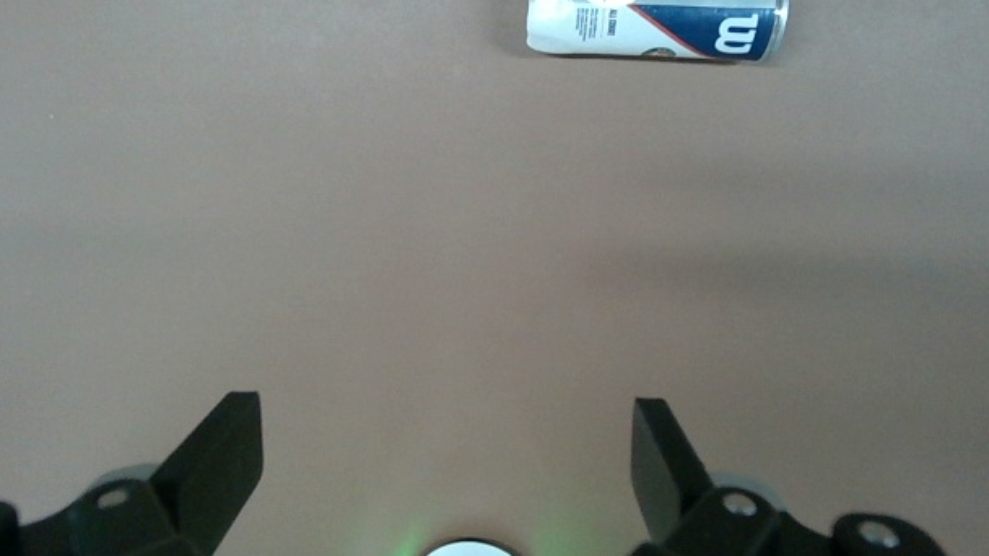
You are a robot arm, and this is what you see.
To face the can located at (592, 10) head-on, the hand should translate 9.8 centimeters right and 18.6 centimeters up.
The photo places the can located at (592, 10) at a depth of 53.3 centimeters.
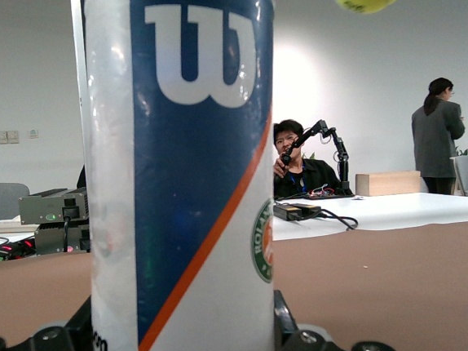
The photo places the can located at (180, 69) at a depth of 9.2 centimeters.
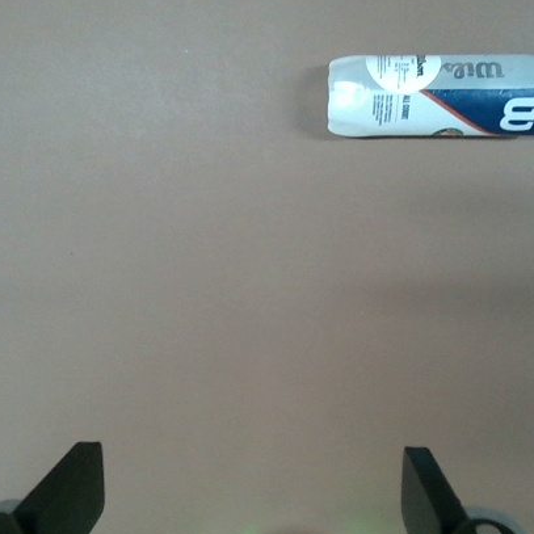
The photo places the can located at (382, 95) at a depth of 47.0 centimeters.
